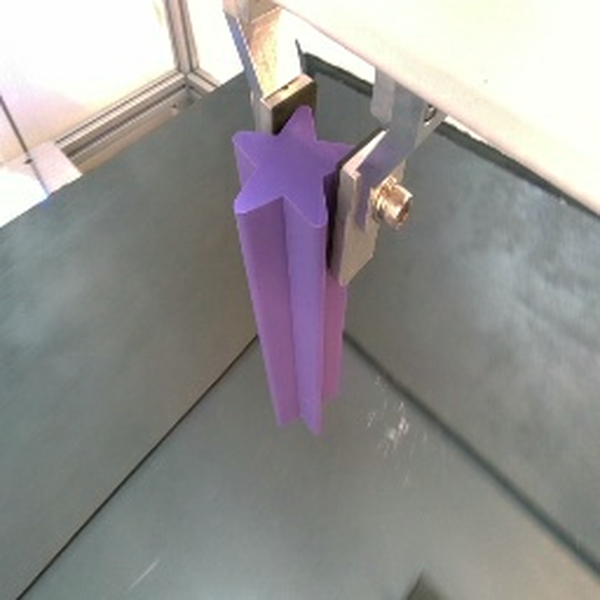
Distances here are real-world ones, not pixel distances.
how far between the point at (230, 101) and the point at (45, 78)
Roughly is fine.
Straight-line distance, the point at (230, 101) to the point at (45, 78): 20 inches.
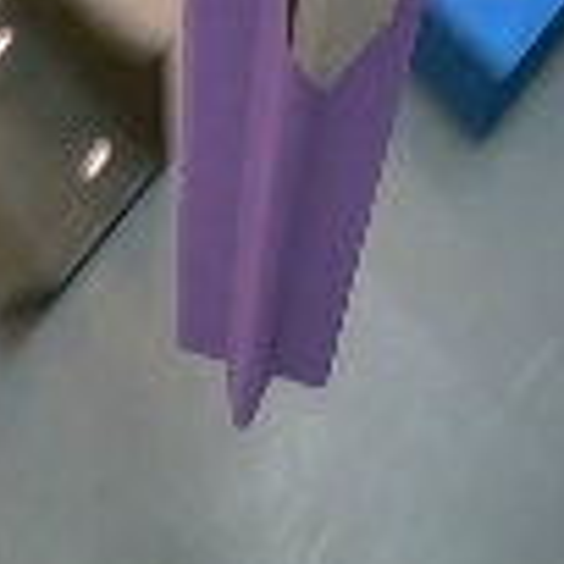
how far between the point at (489, 273) and the point at (284, 290)
Roughly is fine.
Straight-line distance, the point at (489, 273) to the point at (284, 290): 10 inches.
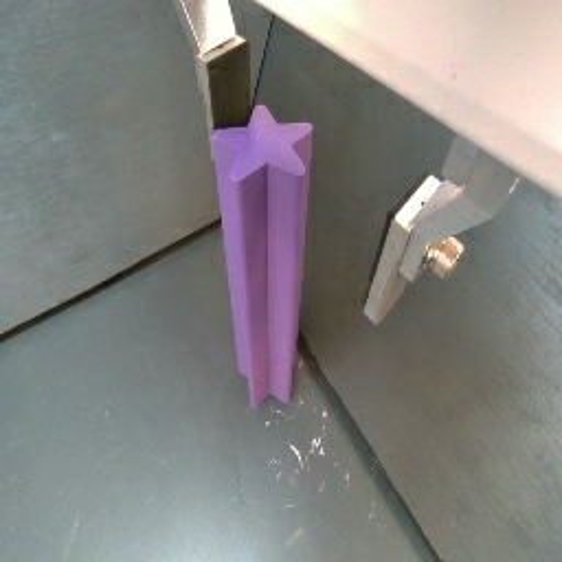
how far between the point at (200, 341) and the point at (323, 538)
Roughly is fine.
Straight-line distance, the point at (200, 341) to the point at (323, 538): 5 inches.
